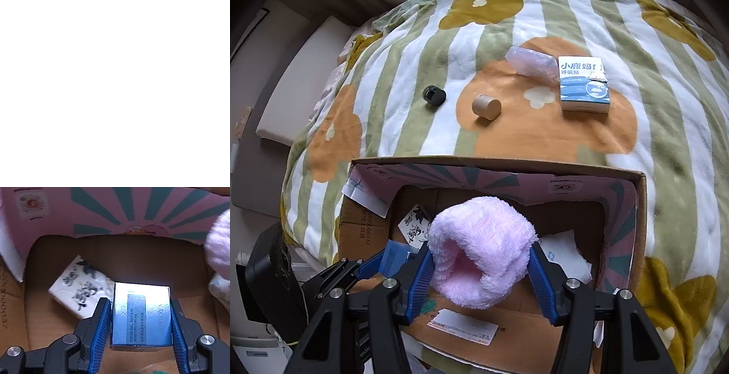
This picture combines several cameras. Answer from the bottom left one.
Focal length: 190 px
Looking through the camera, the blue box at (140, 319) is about 10.7 cm away.
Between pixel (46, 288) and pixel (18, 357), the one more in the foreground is pixel (18, 357).
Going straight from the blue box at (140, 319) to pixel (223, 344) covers 4.8 cm.
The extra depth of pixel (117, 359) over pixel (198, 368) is 12.6 cm.
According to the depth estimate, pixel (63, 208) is 17.3 cm from the camera.
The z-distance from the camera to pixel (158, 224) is 20.7 cm.
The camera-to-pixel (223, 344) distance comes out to 7.3 cm.
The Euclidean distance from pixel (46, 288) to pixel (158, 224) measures 14.6 cm.
